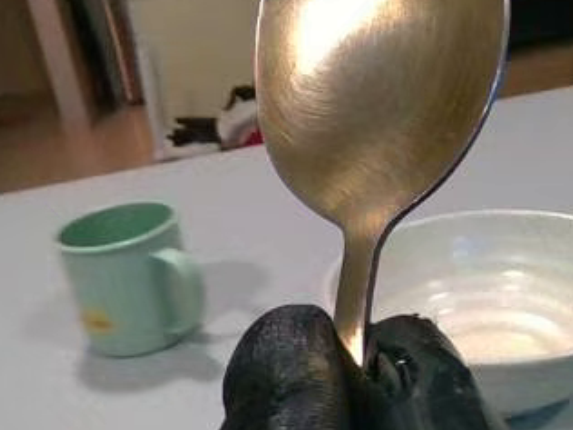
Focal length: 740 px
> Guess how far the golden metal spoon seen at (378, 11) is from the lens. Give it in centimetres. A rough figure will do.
12 cm
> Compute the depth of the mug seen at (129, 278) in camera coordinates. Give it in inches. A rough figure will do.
17 in
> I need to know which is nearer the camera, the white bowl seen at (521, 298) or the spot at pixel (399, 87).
the spot at pixel (399, 87)
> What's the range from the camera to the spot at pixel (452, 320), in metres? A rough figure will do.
0.40 m
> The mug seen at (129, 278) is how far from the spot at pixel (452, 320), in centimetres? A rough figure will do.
19 cm
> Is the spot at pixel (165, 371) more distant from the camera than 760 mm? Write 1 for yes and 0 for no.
0
